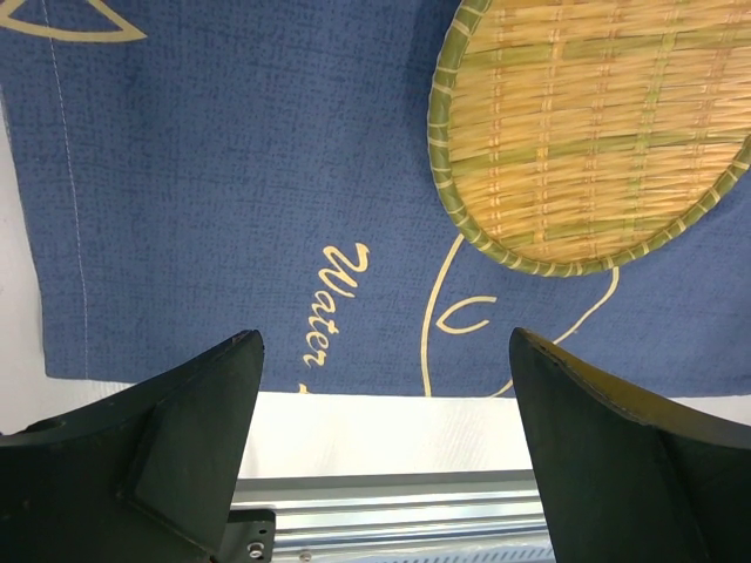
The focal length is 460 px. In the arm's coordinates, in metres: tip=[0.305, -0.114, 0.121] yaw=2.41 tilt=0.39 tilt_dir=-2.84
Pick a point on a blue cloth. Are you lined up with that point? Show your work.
Blue cloth: at (209, 161)
Where the gripper would land: (345, 220)
Gap right in the picture ≈ -0.060 m
Gap up in the picture ≈ 0.036 m
Picture right, in the arm's axes = (cos(yaw), sin(yaw)) = (cos(2.41), sin(2.41)) = (-0.744, 0.668)
Picture up, in the arm's axes = (-sin(yaw), cos(yaw)) = (-0.668, -0.744)
Move = gap right * picture right + gap up * picture up = -0.060 * (-0.744, 0.668) + 0.036 * (-0.668, -0.744) = (0.021, -0.067) m
New position = tip + move = (0.305, -0.114) + (0.021, -0.067) = (0.326, -0.181) m
Length of the move = sqrt(0.021^2 + (-0.067)^2) = 0.070 m
Lined up (within 0.02 m)? 0.070 >= 0.02, so no
